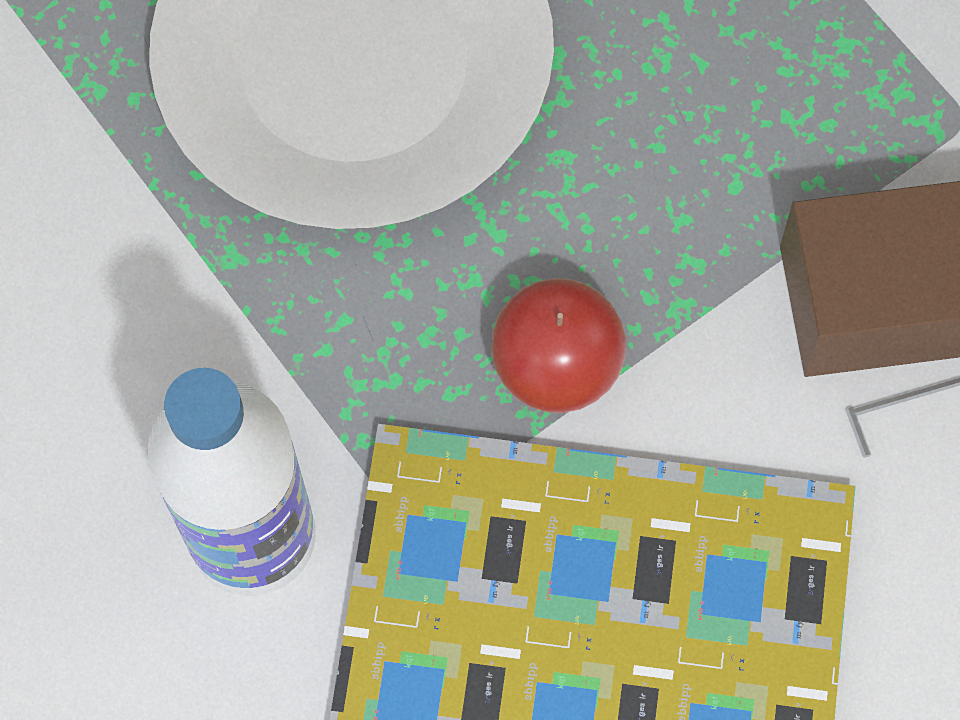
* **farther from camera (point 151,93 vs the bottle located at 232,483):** Point 151,93.
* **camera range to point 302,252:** 1.139 m.
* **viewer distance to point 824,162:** 1.152 m.
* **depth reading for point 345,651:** 1.058 m.
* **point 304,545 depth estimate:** 1.062 m.
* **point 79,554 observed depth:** 1.089 m.
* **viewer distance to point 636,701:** 1.049 m.
